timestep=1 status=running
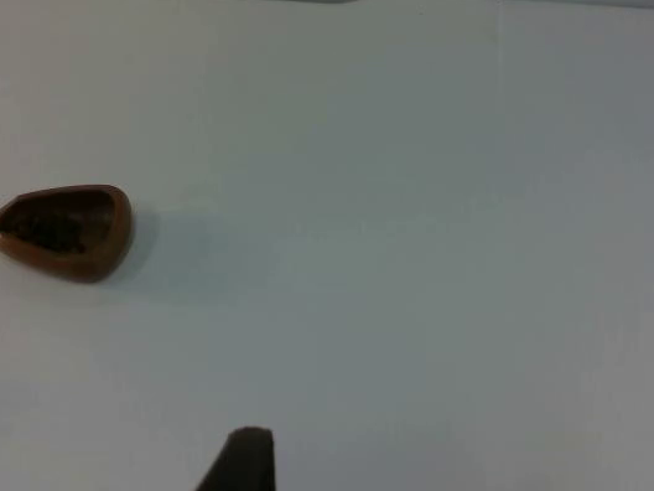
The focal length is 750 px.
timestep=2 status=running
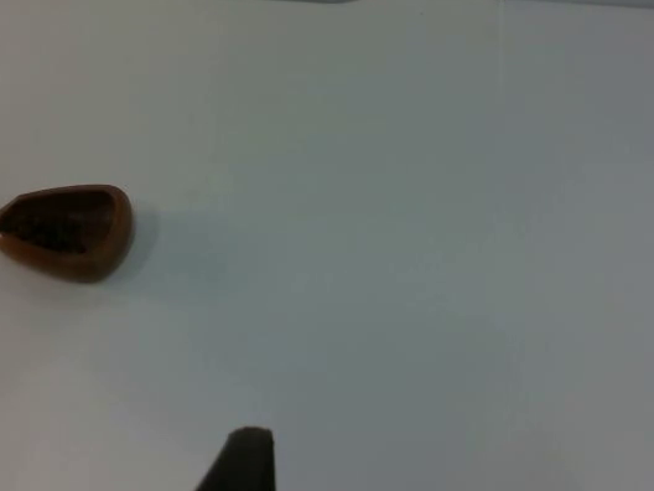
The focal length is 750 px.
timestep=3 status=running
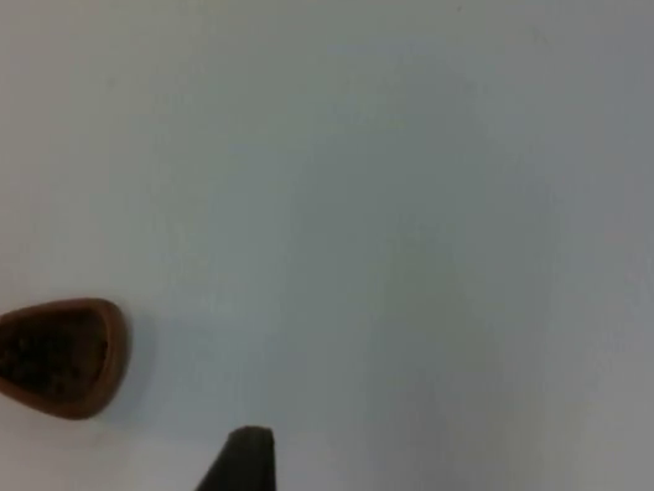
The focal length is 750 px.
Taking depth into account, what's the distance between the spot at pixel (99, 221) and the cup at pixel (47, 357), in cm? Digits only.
10.2

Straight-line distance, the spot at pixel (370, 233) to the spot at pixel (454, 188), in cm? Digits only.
6.8

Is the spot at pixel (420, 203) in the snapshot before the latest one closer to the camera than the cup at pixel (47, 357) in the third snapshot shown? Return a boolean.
false

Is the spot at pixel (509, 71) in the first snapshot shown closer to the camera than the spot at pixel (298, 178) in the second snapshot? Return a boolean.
false

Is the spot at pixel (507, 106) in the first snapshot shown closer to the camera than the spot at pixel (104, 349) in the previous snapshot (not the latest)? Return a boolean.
false

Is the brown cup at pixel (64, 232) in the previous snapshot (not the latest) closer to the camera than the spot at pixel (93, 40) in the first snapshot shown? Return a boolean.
true

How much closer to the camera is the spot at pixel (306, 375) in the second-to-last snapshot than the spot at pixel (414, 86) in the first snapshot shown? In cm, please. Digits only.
19.8

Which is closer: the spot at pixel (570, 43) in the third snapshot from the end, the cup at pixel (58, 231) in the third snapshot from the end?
cup at pixel (58, 231) in the third snapshot from the end

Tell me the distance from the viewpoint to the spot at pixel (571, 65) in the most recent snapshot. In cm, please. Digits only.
56.9

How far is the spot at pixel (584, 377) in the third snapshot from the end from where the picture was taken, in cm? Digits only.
44.8

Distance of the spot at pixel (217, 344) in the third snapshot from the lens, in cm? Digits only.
47.4

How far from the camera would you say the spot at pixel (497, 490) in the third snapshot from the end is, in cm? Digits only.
39.9

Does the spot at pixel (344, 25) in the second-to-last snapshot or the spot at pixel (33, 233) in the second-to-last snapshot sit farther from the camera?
spot at pixel (344, 25) in the second-to-last snapshot

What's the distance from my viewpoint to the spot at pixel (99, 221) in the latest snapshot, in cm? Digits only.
51.4

